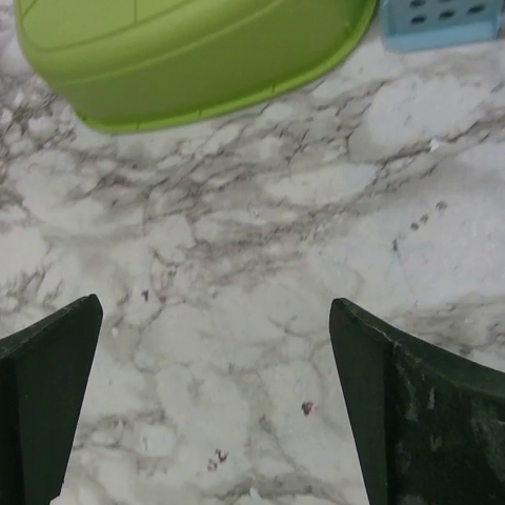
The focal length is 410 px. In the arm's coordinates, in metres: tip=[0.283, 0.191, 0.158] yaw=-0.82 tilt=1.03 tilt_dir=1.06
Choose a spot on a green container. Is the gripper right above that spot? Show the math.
Green container: pixel (135, 63)
Where the gripper would land: (319, 300)
Gap right in the picture ≈ -0.101 m
Gap up in the picture ≈ 0.161 m
Picture right, in the arm's axes = (cos(yaw), sin(yaw)) = (cos(-0.82), sin(-0.82)) = (0.682, -0.731)
Picture up, in the arm's axes = (-sin(yaw), cos(yaw)) = (0.731, 0.682)
Move = gap right × picture right + gap up × picture up = -0.101 × (0.682, -0.731) + 0.161 × (0.731, 0.682) = (0.049, 0.184) m
Goal = tip + move = (0.283, 0.191) + (0.049, 0.184) = (0.332, 0.375) m
Length of the move = √(0.049² + 0.184²) = 0.190 m
Lined up (within 0.02 m)? 0.190 ≥ 0.02, so no
